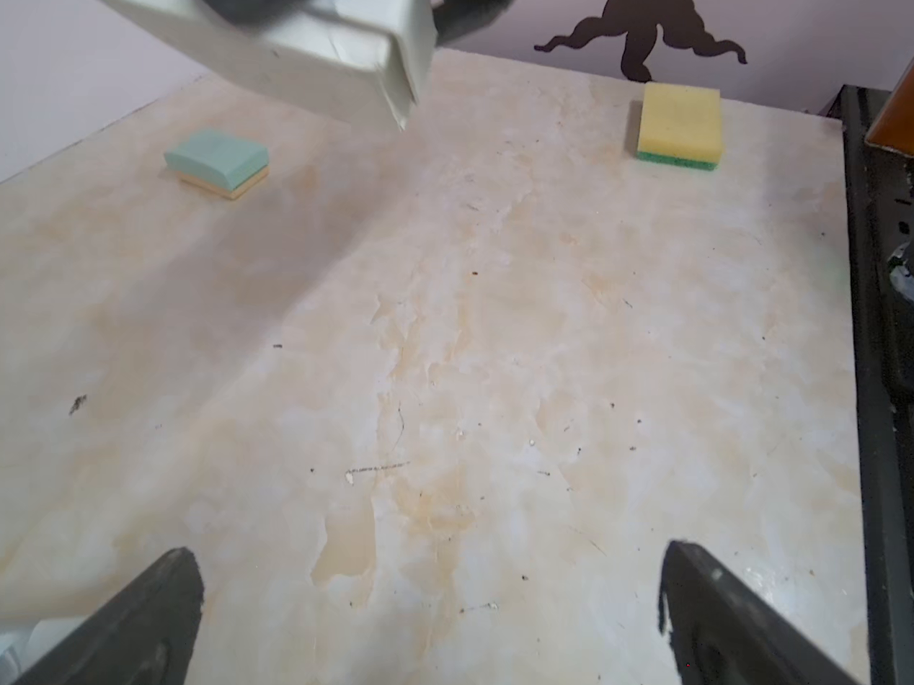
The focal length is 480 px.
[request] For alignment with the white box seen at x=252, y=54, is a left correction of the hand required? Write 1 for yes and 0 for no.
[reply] 1
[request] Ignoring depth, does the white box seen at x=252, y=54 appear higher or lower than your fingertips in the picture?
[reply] higher
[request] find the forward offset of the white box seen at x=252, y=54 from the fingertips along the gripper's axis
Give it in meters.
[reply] 0.059 m
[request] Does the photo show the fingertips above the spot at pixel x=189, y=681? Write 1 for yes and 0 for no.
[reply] 1
